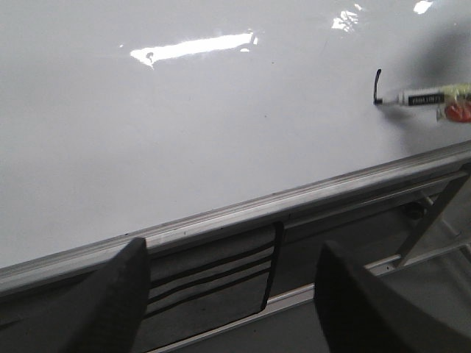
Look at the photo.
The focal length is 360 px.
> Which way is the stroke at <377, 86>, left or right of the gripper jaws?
Hmm, right.
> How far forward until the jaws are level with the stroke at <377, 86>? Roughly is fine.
Roughly 0.25 m ahead of the tips.
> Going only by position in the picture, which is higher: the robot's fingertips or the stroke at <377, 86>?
The stroke at <377, 86> is higher in the picture.
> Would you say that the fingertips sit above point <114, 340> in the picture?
Yes.
